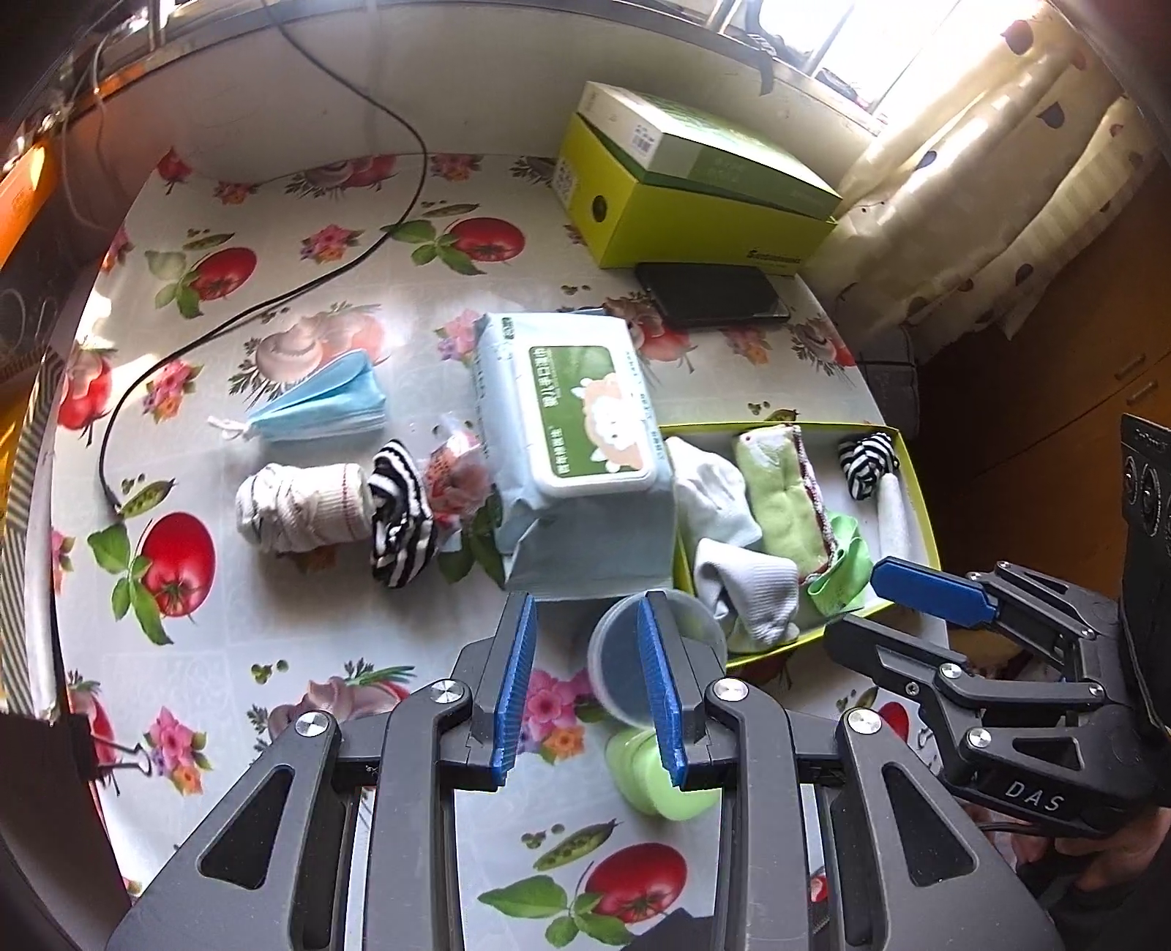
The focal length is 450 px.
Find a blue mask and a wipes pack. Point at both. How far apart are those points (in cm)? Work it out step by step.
Blue mask: pixel (326, 403), depth ≈ 23.3 cm
Wipes pack: pixel (579, 447), depth ≈ 22.0 cm
Offset across the image ≈ 15.3 cm
Depth offset = 23.3 - 22.0 = 1.3 cm
Total distance = √(offset across the image² + depth offset²) = √(15.3² + 1.3²) = 15.4 cm
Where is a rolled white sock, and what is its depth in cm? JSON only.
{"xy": [304, 509], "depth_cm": 19.7}
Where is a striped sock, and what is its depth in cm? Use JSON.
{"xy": [399, 516], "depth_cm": 21.5}
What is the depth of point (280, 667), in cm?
19.9
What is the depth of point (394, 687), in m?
0.215
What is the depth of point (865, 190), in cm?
38.8
